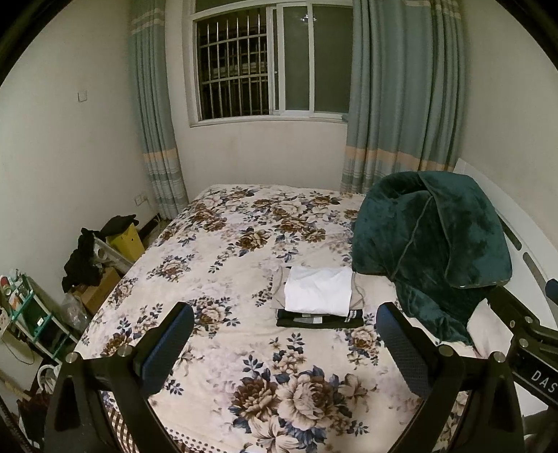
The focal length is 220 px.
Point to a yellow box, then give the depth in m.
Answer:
[125, 240], 1.568 m

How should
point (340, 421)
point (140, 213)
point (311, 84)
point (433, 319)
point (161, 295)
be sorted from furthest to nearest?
point (140, 213), point (311, 84), point (161, 295), point (433, 319), point (340, 421)

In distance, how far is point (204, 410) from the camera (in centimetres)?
48.8

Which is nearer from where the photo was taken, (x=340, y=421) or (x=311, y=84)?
(x=340, y=421)

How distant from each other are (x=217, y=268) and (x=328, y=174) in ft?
4.132

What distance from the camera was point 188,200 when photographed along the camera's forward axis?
2333mm

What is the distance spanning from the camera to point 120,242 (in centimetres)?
155.4

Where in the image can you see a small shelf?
[25, 313]

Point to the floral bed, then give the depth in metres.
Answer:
(224, 253), 1.126 metres

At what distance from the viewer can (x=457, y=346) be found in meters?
0.570

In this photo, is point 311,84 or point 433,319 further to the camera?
point 311,84

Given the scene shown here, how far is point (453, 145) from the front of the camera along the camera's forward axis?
4.142 feet

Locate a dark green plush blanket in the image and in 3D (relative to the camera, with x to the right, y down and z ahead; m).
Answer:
[431, 241], at (0.700, 0.061, 0.843)

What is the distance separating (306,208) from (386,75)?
1196mm

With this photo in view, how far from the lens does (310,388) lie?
569mm

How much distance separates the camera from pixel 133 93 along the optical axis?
1545mm

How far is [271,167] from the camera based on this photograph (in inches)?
76.07

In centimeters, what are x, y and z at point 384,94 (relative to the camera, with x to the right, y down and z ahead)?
(77.3, -99.2, 129.0)

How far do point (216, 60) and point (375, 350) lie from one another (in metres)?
2.481

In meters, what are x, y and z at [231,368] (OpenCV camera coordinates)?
(-0.163, 0.480, 0.626)

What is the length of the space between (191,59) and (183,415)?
2471mm
